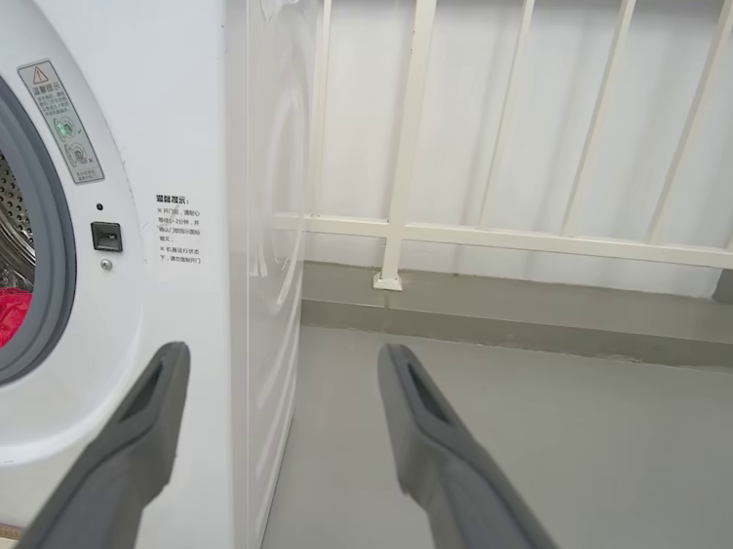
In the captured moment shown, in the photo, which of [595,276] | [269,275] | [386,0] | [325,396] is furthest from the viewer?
[595,276]

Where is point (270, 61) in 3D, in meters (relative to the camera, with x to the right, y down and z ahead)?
(-0.079, -0.173, 0.393)

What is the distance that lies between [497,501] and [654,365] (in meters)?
1.39

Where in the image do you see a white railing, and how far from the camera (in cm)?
[570, 239], 134.6 cm

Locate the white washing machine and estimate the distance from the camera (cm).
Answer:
[173,56], 27.8 cm

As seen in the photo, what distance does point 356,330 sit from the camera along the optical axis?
1272 millimetres

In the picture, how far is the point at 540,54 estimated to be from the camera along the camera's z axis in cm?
126.6

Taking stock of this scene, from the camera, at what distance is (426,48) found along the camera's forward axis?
3.824 ft

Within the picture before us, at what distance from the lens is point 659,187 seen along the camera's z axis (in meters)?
1.34

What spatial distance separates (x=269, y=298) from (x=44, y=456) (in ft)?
0.89

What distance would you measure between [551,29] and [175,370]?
4.513ft

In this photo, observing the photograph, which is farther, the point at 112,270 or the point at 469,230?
the point at 469,230

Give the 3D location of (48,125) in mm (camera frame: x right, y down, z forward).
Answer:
(-223, -108, 307)

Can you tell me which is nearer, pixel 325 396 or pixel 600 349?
pixel 325 396

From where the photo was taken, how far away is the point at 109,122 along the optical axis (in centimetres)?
28.9

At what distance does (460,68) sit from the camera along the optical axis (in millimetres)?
1285

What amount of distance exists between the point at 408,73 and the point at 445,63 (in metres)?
0.15

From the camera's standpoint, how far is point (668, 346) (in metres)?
1.27

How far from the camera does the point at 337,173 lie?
1.36 m
